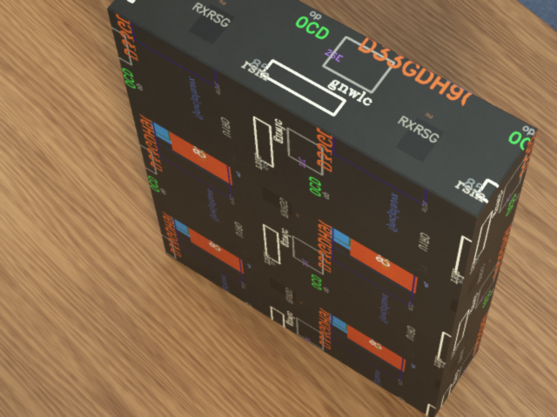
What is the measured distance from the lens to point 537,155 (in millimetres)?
914

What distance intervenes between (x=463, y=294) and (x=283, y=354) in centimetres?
20.6

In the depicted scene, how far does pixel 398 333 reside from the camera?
2.475 ft

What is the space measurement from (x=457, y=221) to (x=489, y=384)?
10.35 inches

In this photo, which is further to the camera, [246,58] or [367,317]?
[367,317]

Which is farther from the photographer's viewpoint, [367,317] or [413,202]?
[367,317]

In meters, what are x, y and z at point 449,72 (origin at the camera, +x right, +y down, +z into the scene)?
(0.117, -0.094, 0.946)

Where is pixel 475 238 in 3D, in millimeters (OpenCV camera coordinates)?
(88, 13, 618)

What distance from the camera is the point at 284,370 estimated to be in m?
0.851

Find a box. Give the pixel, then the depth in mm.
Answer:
(325, 181), 654 mm

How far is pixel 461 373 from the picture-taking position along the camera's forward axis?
840 mm

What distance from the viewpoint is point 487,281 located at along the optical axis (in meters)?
0.726

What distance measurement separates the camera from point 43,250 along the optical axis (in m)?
0.893

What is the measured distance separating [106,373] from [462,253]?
0.306 m

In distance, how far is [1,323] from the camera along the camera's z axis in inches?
34.28

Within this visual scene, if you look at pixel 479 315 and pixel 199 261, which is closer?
pixel 479 315

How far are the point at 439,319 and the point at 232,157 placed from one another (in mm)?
134

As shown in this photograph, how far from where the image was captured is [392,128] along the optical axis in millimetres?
613
